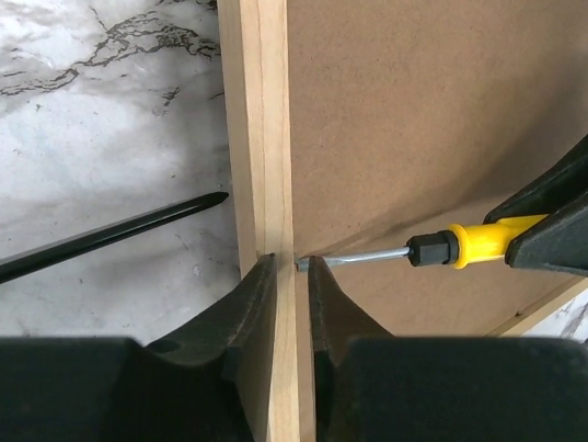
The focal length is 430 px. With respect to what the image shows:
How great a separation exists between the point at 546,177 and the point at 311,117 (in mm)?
115

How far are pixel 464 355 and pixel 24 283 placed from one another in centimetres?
14.7

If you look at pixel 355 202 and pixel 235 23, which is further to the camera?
pixel 355 202

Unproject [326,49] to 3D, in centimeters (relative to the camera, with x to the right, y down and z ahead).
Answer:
(1.1, -5.9, 14.5)

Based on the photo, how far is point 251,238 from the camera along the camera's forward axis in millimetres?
150

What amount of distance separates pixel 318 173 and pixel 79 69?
8.6 centimetres

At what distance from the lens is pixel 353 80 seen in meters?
0.15

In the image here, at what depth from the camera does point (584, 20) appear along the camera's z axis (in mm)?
225

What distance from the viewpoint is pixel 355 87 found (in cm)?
15.7

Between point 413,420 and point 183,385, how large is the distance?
2.6 cm

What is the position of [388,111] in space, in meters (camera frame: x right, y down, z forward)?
(0.038, -0.044, 0.170)

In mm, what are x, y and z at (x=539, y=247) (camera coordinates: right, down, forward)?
(102, 11, 174)

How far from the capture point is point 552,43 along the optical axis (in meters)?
0.21

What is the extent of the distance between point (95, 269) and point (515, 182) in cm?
22.0

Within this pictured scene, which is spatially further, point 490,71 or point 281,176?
point 490,71

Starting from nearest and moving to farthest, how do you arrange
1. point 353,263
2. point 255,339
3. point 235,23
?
point 255,339, point 235,23, point 353,263

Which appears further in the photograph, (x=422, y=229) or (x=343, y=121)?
(x=422, y=229)

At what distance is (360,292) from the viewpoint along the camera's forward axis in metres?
0.20

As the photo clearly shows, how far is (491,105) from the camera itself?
0.673ft

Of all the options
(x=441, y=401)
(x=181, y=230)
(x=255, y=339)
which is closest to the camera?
(x=441, y=401)

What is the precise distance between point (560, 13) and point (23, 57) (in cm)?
23.8

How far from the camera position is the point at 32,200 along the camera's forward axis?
0.14m

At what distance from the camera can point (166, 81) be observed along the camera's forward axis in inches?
5.84
